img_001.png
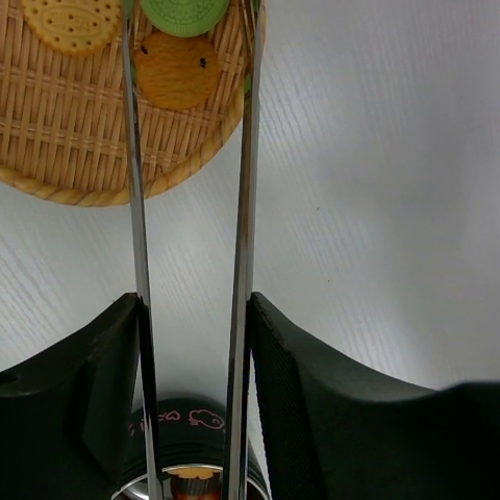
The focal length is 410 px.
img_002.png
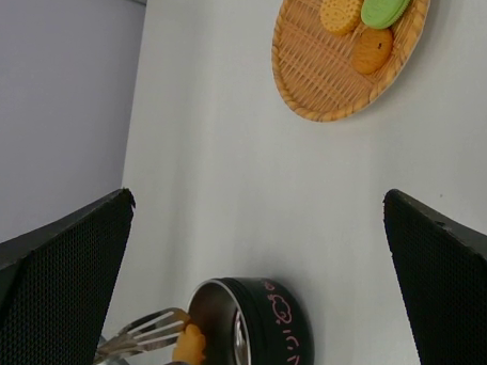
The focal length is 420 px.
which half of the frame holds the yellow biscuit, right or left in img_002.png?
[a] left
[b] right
b
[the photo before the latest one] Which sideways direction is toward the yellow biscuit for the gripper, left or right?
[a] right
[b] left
b
